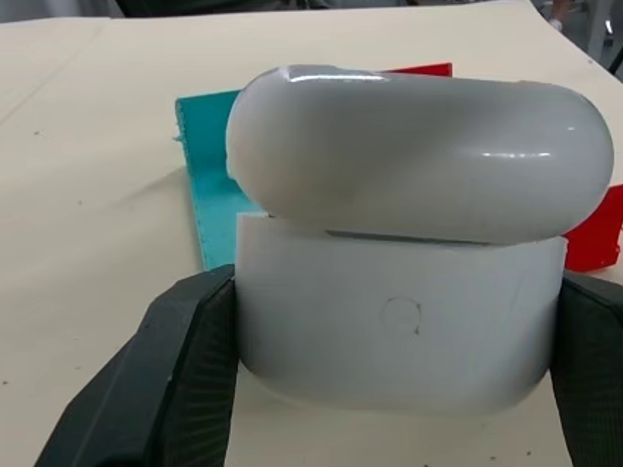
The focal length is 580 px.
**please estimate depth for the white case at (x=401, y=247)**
0.081 metres

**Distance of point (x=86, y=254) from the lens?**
0.249 metres

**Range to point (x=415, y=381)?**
0.083 metres

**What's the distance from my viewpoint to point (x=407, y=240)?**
0.082 metres

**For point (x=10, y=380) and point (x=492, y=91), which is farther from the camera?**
Point (x=10, y=380)

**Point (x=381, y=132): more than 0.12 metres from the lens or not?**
Nope

